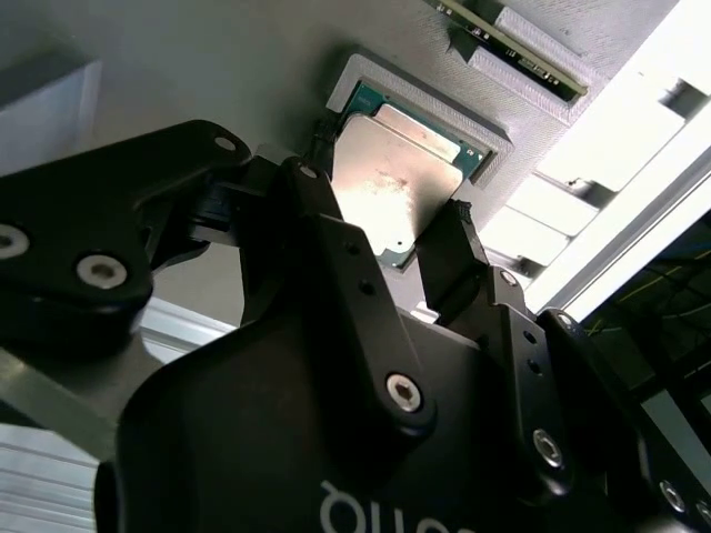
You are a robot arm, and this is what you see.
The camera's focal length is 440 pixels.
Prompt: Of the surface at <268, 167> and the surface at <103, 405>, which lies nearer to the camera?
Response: surface at <103, 405>

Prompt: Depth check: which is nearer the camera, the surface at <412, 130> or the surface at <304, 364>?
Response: surface at <304, 364>

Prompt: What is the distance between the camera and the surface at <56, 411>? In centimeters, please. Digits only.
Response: 6.1

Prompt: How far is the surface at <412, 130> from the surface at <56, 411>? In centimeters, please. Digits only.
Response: 11.4

